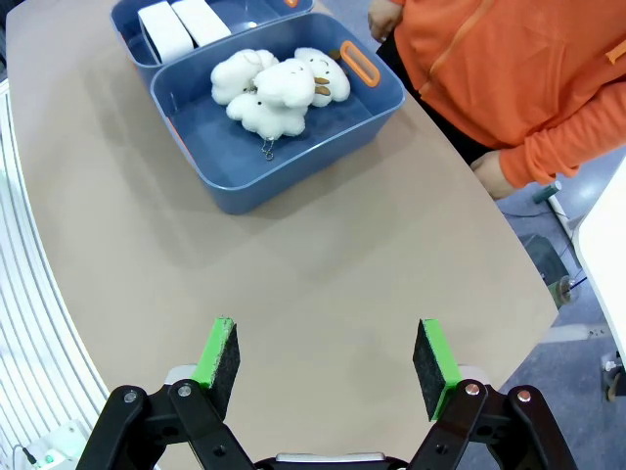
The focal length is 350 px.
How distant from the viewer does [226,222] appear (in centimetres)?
43.2

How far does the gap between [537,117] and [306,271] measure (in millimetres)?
427

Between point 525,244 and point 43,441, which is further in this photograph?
point 525,244

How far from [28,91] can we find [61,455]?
626mm

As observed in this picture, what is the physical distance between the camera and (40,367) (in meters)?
0.460

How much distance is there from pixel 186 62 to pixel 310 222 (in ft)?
0.858

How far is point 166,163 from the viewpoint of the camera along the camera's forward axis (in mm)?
440

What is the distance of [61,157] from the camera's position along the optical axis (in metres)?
0.417

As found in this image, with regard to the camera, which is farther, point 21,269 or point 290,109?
point 21,269

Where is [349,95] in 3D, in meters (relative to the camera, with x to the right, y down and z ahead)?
(0.054, -0.221, 0.501)

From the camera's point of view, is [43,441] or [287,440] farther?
[43,441]

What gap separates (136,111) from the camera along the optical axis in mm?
454

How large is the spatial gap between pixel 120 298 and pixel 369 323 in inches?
12.12

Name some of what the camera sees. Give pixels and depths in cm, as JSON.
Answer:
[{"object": "clocks", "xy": [165, 28], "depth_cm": 40.4}]

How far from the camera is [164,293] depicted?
0.396 meters

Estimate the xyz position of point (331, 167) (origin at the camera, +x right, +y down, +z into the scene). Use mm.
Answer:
(24, -101, 475)

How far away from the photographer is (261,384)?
15.19 inches

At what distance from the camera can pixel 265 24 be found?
1.356ft
